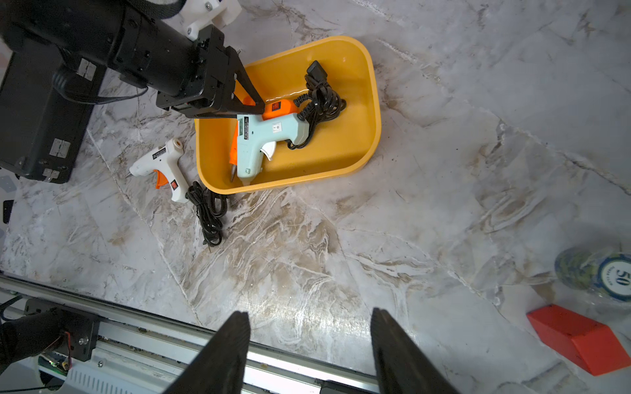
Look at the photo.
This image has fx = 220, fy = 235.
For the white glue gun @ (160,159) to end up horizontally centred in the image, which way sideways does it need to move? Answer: right
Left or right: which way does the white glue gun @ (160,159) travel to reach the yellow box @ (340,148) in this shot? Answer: right
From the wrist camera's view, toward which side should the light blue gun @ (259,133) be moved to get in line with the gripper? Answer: right
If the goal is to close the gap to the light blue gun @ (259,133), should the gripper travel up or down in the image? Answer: up
